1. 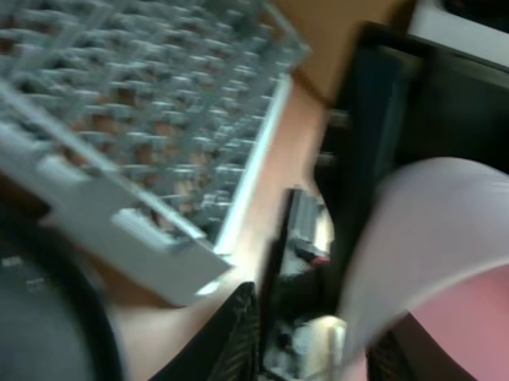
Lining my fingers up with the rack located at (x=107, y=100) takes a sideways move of 23 cm to the left.
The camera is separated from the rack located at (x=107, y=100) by 44 cm.
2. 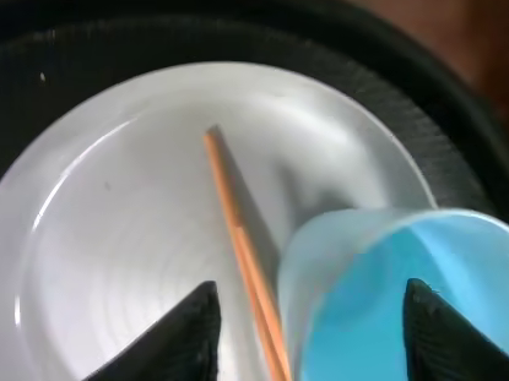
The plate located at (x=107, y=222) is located 11 cm from the end effector's fingertips.
